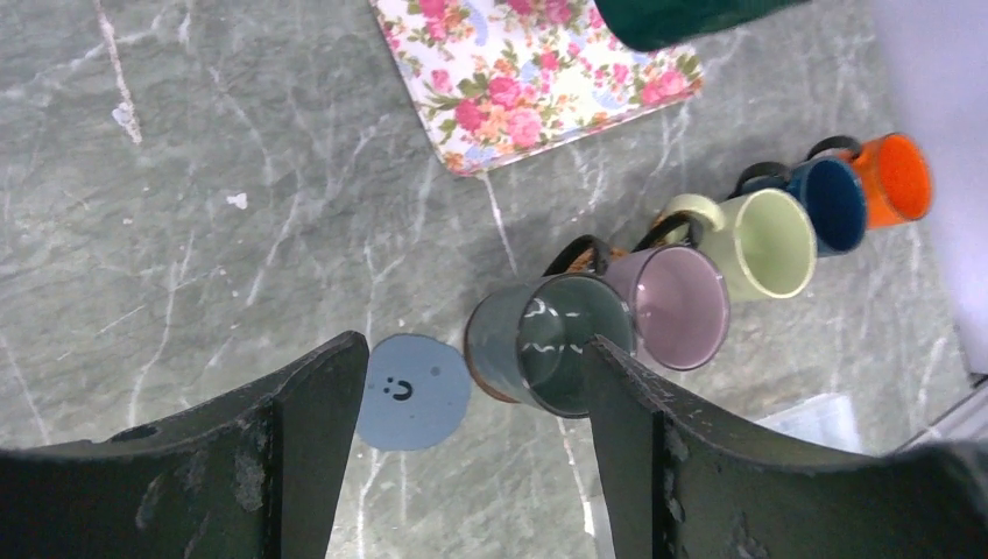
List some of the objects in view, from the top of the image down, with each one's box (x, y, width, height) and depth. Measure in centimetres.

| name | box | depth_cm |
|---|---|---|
| floral tray | [370, 0, 333, 176] | 41.1 |
| orange mug | [806, 133, 127, 95] | 51.6 |
| dark blue mug | [729, 157, 139, 100] | 47.5 |
| light green mug | [656, 189, 161, 113] | 44.5 |
| purple mug | [546, 235, 185, 135] | 40.6 |
| dark green mug | [464, 273, 172, 145] | 37.4 |
| blue gray round coaster | [357, 334, 115, 117] | 36.5 |

